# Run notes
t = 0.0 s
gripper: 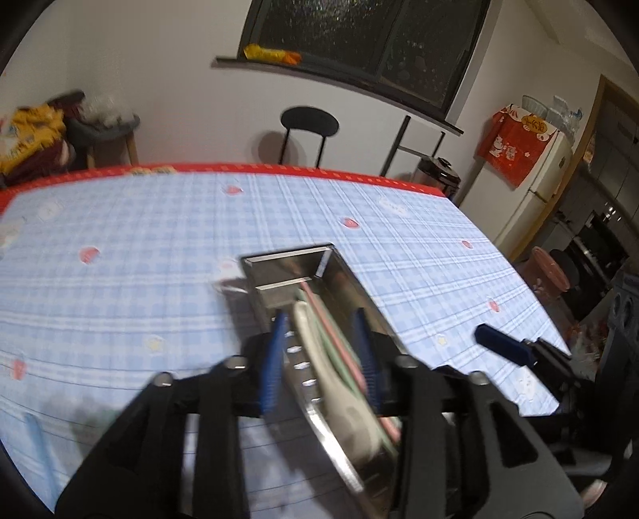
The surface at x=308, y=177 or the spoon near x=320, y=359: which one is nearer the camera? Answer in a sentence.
Out of the surface at x=308, y=177 and the spoon near x=320, y=359, closest to the camera is the spoon near x=320, y=359.
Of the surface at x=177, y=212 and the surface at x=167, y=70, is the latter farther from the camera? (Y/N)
Y
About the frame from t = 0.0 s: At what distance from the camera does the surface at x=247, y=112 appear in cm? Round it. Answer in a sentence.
The surface at x=247, y=112 lies at roughly 94 centimeters from the camera.
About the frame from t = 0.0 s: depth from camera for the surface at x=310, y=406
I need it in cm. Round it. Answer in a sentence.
The estimated depth of the surface at x=310, y=406 from the camera is 13 centimeters.
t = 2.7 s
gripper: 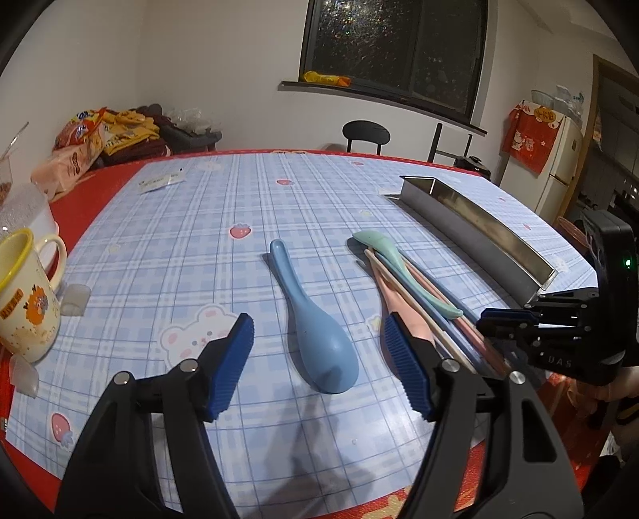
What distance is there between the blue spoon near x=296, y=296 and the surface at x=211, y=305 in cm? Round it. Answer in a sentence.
The distance of the blue spoon near x=296, y=296 from the surface at x=211, y=305 is about 7 centimeters.
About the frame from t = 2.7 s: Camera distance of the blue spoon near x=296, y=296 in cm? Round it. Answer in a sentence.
The depth at the blue spoon near x=296, y=296 is 20 centimeters.
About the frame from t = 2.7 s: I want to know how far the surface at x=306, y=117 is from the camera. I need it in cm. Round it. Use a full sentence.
The camera's distance to the surface at x=306, y=117 comes out to 117 centimeters.
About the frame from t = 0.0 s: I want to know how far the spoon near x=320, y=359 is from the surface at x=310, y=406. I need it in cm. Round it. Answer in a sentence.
The surface at x=310, y=406 lies at a distance from the spoon near x=320, y=359 of about 6 centimeters.
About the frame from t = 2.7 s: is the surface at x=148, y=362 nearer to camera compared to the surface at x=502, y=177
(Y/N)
Y
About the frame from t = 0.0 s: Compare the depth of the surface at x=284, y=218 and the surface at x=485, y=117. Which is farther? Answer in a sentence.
Seen from the camera, of the surface at x=284, y=218 and the surface at x=485, y=117 the further one is the surface at x=485, y=117.
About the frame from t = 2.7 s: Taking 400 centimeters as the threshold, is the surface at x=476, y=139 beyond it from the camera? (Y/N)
N
